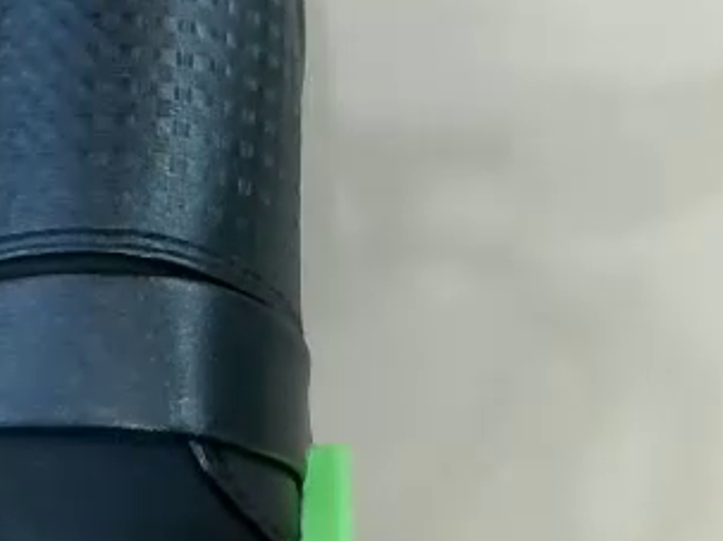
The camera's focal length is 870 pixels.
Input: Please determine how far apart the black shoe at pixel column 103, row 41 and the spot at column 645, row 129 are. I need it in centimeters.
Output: 23.7 centimetres
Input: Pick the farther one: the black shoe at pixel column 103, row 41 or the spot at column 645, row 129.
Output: the spot at column 645, row 129
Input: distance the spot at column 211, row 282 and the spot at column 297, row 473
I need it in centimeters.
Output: 2.9 centimetres
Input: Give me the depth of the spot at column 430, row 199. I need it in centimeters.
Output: 29.8 centimetres
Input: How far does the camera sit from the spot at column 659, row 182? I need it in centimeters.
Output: 30.5 centimetres
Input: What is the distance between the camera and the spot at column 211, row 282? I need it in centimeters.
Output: 11.2 centimetres
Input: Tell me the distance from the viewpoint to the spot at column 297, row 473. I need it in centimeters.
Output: 11.8 centimetres
